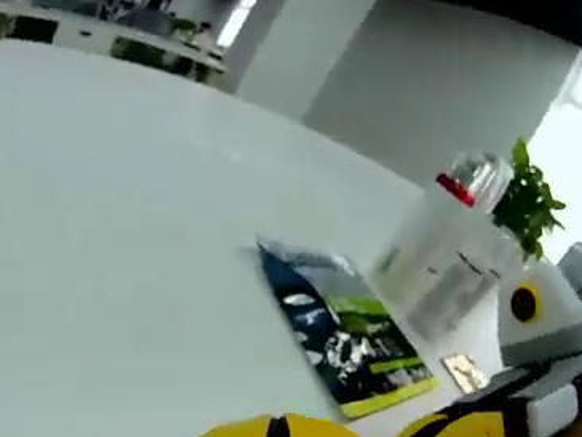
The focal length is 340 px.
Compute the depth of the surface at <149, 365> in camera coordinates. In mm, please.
Roughly 133 mm from the viewpoint.
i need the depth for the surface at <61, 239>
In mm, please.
166 mm, roughly.
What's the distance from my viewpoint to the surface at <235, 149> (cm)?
That's 48.3 cm.
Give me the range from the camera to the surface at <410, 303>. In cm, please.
Its depth is about 31.7 cm.
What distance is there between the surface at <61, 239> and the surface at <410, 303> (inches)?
It's about 12.0 in.
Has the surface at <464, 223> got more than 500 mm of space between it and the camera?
No.
